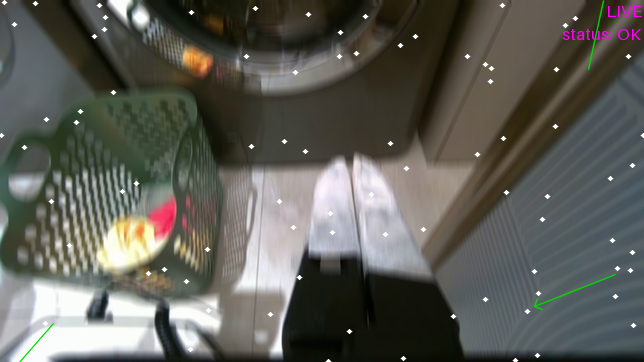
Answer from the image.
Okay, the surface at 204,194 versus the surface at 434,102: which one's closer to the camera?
The surface at 204,194.
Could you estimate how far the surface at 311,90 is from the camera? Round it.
68 cm.
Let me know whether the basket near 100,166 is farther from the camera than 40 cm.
Yes.
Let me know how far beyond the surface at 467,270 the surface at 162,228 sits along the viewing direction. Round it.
16 cm.
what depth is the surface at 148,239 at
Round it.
70 cm.
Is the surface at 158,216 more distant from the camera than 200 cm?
No.
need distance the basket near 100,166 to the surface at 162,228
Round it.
20 cm.
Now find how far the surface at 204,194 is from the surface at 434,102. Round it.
60 cm.
